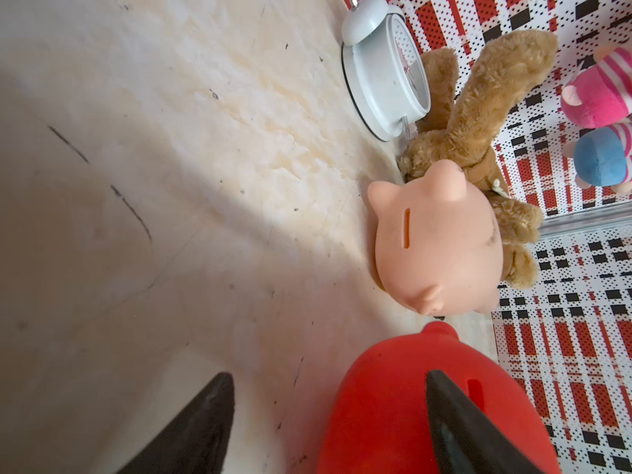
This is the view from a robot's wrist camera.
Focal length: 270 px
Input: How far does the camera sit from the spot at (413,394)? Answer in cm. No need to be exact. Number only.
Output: 10
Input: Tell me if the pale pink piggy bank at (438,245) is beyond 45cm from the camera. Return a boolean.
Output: false
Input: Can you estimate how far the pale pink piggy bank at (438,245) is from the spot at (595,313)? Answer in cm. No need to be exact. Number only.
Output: 68
